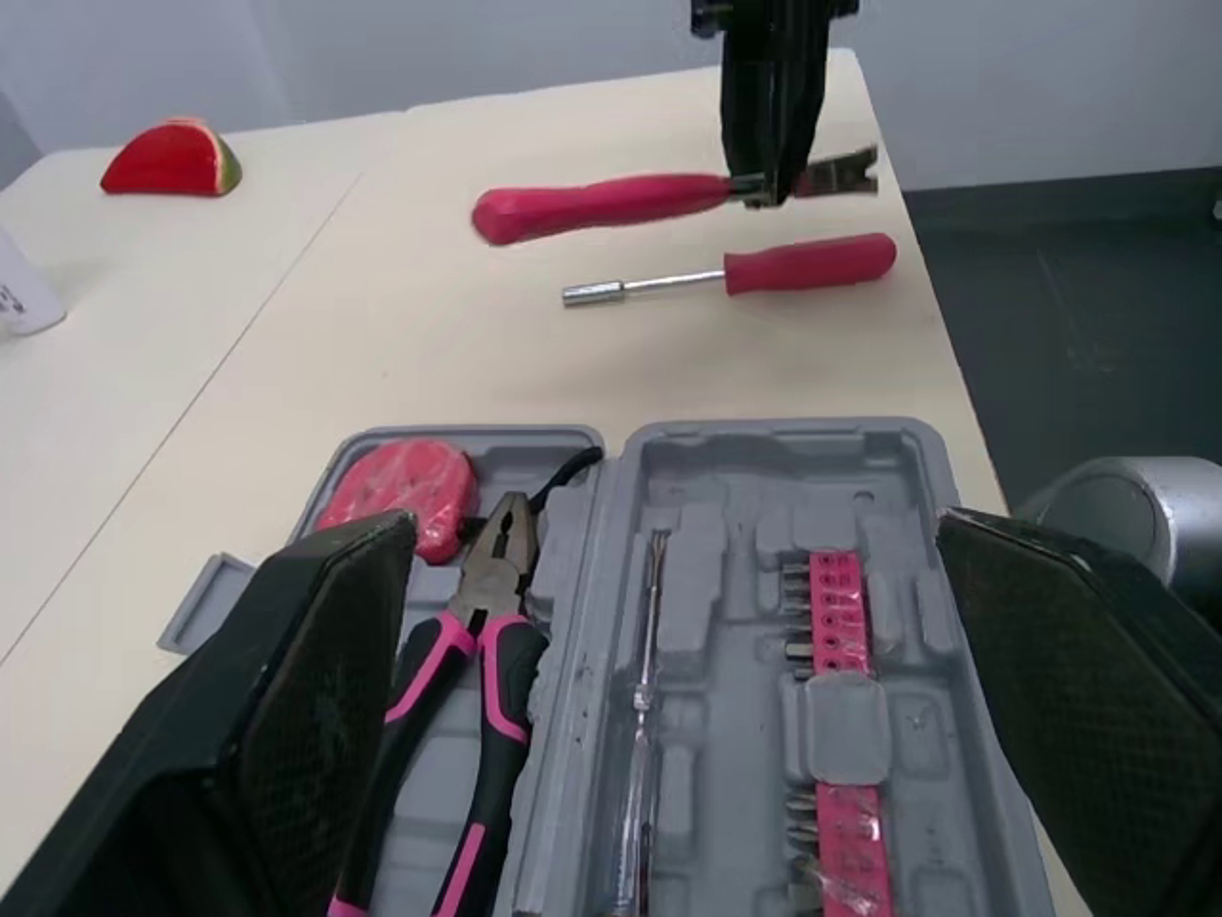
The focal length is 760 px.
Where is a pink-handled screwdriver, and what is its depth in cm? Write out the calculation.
Pixel: (802, 262)
Edge pixels: (561, 296), (895, 255)
Apparent size = √((895 − 561)² + (296 − 255)²) = 337 px
Physical size ≈ 17.2 cm
Distance = focal length × physical size ÷ apparent size = 760 × 17.2 ÷ 337 = 38.8 cm
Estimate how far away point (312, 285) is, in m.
0.481
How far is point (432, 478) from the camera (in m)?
0.299
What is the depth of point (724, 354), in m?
0.361
